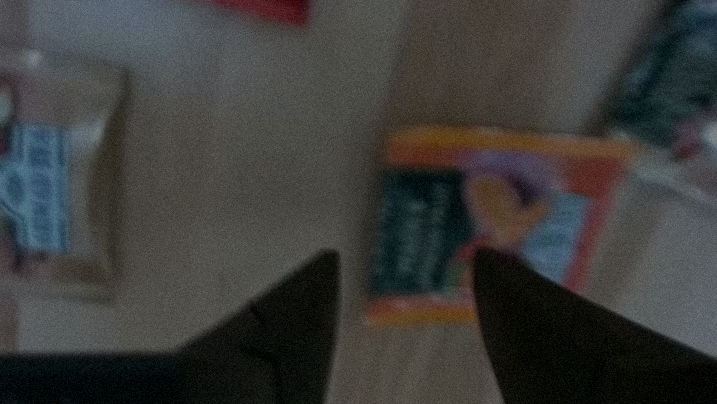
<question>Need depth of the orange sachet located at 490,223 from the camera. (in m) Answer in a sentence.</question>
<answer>The z-distance from the camera to the orange sachet located at 490,223 is 0.139 m.</answer>
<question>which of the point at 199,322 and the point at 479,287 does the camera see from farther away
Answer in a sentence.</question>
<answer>Of the point at 199,322 and the point at 479,287, the one farther from the camera is the point at 199,322.</answer>
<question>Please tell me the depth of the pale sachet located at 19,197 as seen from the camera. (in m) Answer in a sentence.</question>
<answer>From the viewpoint of this photo, the pale sachet located at 19,197 is 0.115 m away.</answer>
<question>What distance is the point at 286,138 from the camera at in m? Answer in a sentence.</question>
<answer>The depth of the point at 286,138 is 0.123 m.</answer>
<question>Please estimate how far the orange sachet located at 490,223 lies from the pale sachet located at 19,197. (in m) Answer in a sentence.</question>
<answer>Measured in 3D, the distance from the orange sachet located at 490,223 to the pale sachet located at 19,197 is 0.132 m.</answer>
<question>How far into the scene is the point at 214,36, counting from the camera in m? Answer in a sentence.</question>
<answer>From the lens, the point at 214,36 is about 0.111 m away.</answer>
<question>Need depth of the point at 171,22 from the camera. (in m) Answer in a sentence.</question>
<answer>From the lens, the point at 171,22 is about 0.109 m away.</answer>
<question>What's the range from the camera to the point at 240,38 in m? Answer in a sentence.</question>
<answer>The distance between the lens and the point at 240,38 is 0.112 m.</answer>
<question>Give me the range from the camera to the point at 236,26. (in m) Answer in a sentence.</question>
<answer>The range from the camera to the point at 236,26 is 0.111 m.</answer>
